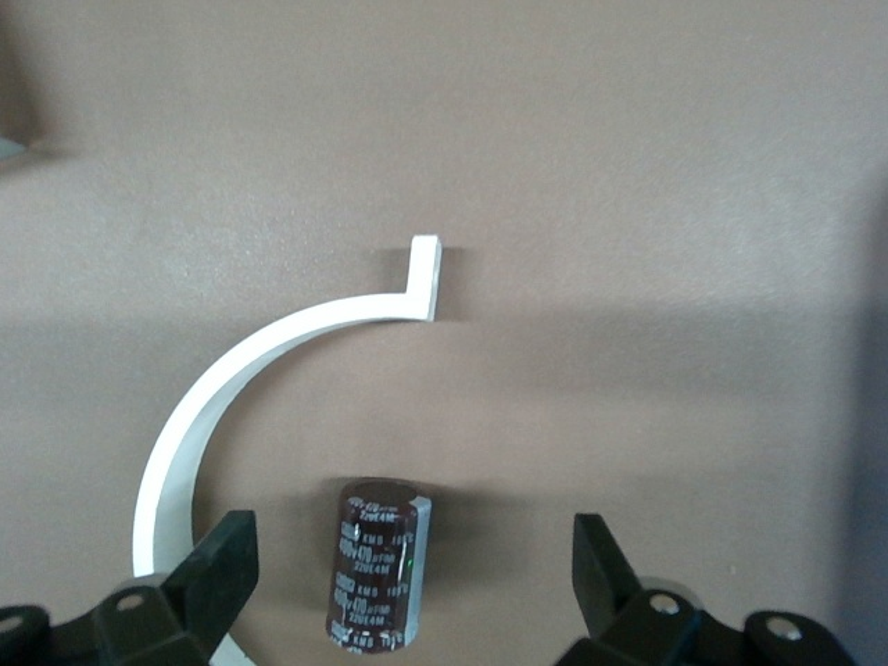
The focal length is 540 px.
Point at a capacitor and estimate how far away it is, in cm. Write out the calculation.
Position in the image: (383, 512)
Edges: (335, 562), (423, 571)
Apparent size = √((423 - 335)² + (571 - 562)²) = 88 px
True size ≈ 2.8 cm
Distance from the camera = focal length · true size / apparent size = 540 · 2.8 / 88 = 17.2 cm
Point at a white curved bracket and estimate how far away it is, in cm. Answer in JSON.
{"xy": [161, 526], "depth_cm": 17.1}
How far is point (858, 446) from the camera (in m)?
0.18
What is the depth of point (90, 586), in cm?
19.5
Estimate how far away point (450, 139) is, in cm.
18.1
